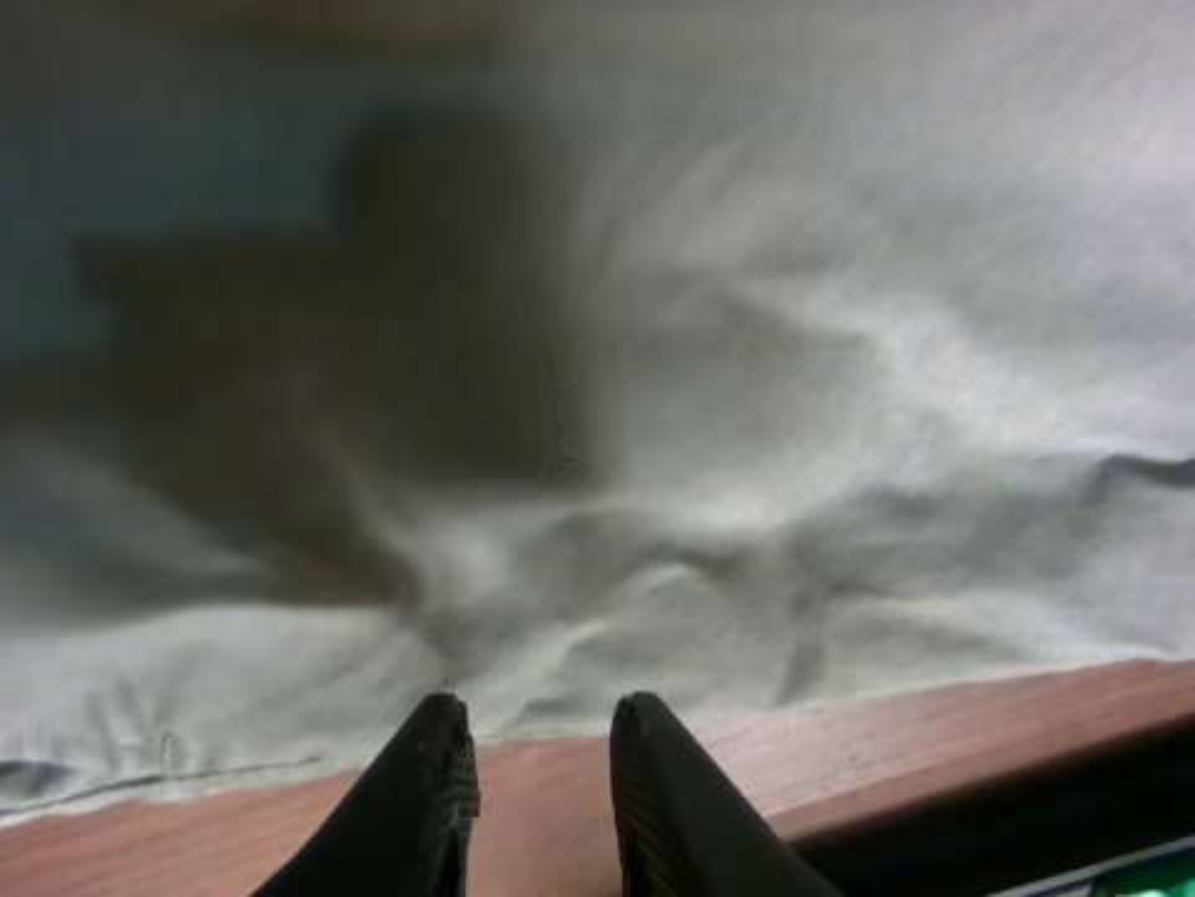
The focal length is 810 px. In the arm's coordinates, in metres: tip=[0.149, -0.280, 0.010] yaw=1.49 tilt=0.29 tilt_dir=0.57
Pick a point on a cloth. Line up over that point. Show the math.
Cloth: at (904, 262)
Where the gripper would land: (516, 624)
Error right in the picture ≈ 0.042 m
Error up in the picture ≈ 0.048 m
Picture right, in the arm's axes = (cos(yaw), sin(yaw)) = (cos(1.49), sin(1.49)) = (0.081, 0.997)
Picture up, in the arm's axes = (-sin(yaw), cos(yaw)) = (-0.997, 0.081)
Move = error right * picture right + error up * picture up = 0.042 * (0.081, 0.997) + 0.048 * (-0.997, 0.081) = (-0.044, 0.046) m
Goal = tip + move = (0.149, -0.280) + (-0.044, 0.046) = (0.105, -0.234) m
Length of the move = sqrt((-0.044)^2 + 0.046^2) = 0.064 m
Lined up to begin with (within 0.02 m)? 0.064 >= 0.02, so no
